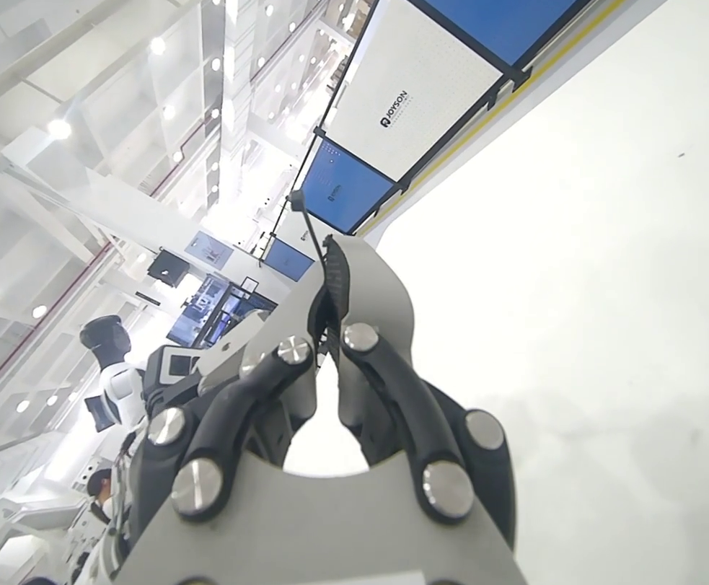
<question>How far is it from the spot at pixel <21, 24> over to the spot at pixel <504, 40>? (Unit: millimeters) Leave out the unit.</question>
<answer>5226</answer>
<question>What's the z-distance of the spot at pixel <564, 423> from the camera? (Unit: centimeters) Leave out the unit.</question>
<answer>21</answer>
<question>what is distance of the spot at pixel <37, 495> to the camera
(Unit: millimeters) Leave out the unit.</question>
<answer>5278</answer>
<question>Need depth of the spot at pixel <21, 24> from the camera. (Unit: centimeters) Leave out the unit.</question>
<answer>324</answer>
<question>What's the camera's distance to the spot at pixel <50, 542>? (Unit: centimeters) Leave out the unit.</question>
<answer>440</answer>
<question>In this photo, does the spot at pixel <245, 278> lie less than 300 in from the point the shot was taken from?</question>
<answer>Yes.</answer>
